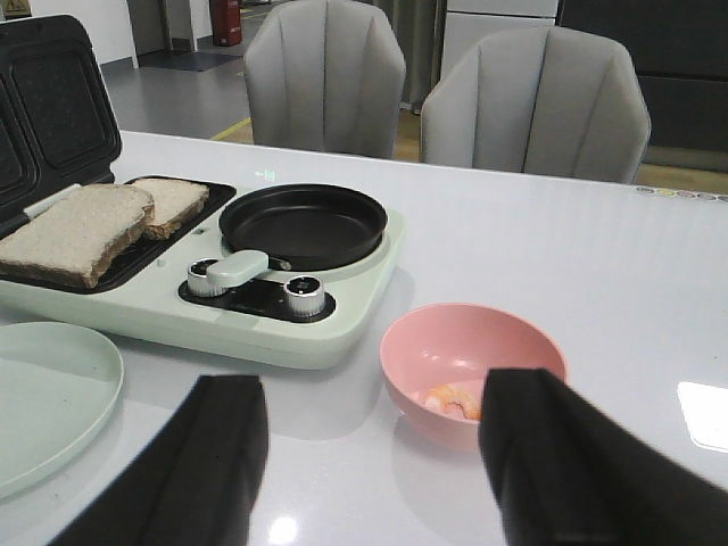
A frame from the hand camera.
Find the distance between pixel column 484, row 367 and the camera. Roughly is fine. Don't use digits.

forty-five centimetres

Measured from the camera, is pixel column 587, row 291 farther than pixel column 602, row 176? Reply YES or NO.

NO

Distance, pixel column 602, row 176 to pixel column 484, row 367? Roughly is fine. Don't use digits.

eighty-eight centimetres

Find the distance between pixel column 108, row 162 and the camera. Roughly is fine. Don't use digits.

sixty-six centimetres

Give the 3D distance separating pixel column 587, row 291 and pixel column 585, row 246. Roughly is fine. Don't use digits.

eleven centimetres

What's the range from the camera to pixel column 585, row 246? Roughly is fine. Don't use digits.

sixty-eight centimetres

How far is pixel column 411, row 222 from where the picture was taken? Roughly is fine. Don't use digits.

seventy-two centimetres

